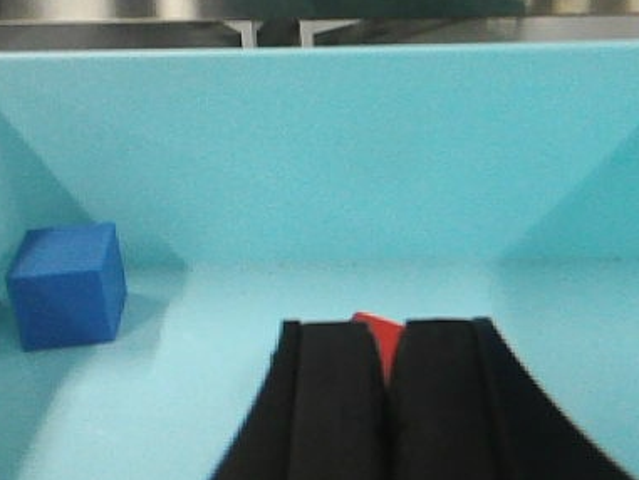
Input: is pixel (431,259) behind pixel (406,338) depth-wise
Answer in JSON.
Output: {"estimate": true}
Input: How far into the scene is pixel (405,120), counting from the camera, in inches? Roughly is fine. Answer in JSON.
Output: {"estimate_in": 13}
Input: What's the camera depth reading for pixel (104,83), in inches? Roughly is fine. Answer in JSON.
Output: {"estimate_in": 13}
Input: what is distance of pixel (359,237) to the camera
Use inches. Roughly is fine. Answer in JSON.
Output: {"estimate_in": 14}
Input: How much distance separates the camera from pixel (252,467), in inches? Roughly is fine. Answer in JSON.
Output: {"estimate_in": 3}
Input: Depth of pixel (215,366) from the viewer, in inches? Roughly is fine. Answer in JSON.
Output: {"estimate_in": 13}
